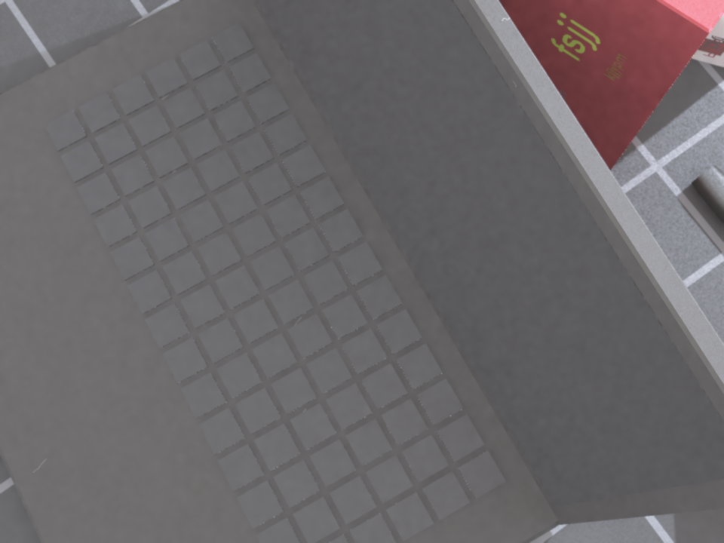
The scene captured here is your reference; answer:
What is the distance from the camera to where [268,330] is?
447 millimetres

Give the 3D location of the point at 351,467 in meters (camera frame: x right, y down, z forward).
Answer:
(-0.005, 0.090, 0.432)

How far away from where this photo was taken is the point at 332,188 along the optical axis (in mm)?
462

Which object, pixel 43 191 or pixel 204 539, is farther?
pixel 43 191

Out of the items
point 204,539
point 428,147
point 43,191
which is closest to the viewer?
point 428,147

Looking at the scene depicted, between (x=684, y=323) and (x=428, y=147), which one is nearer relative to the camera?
(x=684, y=323)

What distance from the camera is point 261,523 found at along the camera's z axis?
42.8 cm

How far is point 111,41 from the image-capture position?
48.3 centimetres

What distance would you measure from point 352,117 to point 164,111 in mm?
109

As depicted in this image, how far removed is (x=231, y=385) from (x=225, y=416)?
0.015 meters

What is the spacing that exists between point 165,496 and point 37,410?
74mm

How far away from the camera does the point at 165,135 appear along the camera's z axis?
1.546 ft

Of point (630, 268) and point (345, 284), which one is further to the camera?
point (345, 284)

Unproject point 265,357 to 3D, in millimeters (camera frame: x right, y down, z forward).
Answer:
(-46, 40, 445)

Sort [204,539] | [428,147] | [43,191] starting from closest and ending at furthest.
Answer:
[428,147]
[204,539]
[43,191]

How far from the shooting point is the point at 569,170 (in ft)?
0.873

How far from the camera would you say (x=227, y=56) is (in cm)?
47.8

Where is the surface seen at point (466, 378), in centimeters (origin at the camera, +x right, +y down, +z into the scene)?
(4.9, 5.0, 44.1)

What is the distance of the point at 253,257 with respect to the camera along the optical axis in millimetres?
456

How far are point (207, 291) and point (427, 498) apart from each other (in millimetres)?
142

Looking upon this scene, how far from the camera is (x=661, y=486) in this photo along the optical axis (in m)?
0.308

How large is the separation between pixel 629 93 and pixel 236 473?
239 mm

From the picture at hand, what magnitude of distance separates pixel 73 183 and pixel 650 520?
1.053 ft
